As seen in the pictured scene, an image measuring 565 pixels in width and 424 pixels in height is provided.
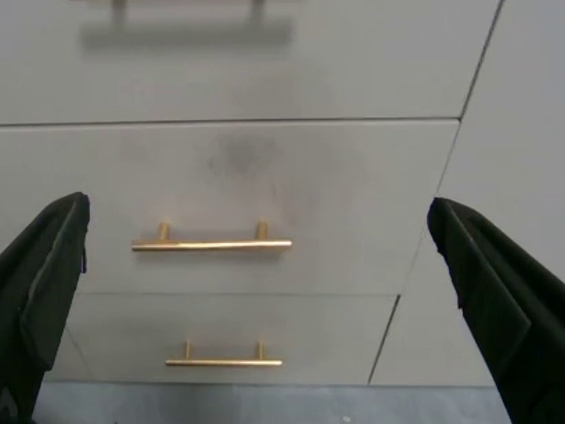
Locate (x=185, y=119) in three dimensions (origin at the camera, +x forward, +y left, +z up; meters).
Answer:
(0.366, 0.080, 0.076)

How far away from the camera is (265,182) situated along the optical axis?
42.3cm

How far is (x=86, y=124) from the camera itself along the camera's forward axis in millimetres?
360

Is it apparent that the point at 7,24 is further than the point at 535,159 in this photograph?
No

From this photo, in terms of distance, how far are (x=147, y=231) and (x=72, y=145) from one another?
120mm

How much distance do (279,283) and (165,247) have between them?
0.154 m

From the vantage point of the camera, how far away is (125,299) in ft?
1.735

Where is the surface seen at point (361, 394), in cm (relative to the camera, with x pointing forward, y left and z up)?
(76.2, -12.8, -30.3)

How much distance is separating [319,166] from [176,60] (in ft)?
0.517

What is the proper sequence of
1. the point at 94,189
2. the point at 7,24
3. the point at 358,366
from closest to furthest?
1. the point at 7,24
2. the point at 94,189
3. the point at 358,366

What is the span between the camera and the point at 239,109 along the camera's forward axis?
367 mm

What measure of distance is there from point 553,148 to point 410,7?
0.663ft

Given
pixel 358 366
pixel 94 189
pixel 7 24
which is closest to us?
pixel 7 24

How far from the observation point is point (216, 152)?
1.288 ft

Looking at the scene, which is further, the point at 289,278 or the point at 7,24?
the point at 289,278

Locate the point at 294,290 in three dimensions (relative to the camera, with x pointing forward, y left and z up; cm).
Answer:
(54.3, -1.3, -9.5)

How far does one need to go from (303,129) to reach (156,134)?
123 millimetres

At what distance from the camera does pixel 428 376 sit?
73.9 centimetres

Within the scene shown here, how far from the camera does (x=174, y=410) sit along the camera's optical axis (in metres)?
0.724

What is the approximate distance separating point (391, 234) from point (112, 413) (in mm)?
552

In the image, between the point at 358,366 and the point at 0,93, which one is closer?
the point at 0,93

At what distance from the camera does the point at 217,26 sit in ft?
1.044

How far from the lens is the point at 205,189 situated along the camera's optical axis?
42.1cm
